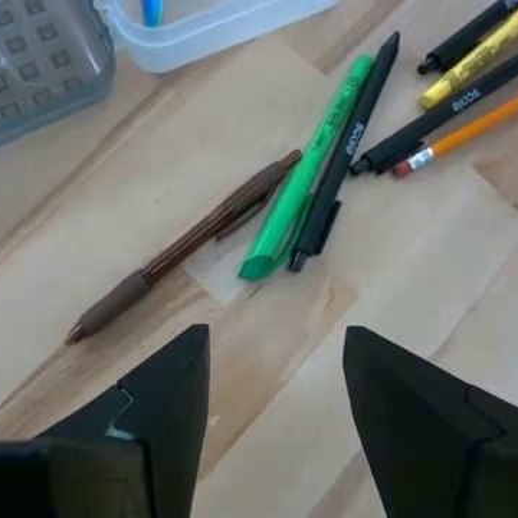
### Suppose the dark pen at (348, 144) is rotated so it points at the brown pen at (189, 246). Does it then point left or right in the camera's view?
Left

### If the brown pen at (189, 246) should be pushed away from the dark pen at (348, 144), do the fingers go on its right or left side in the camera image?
Right

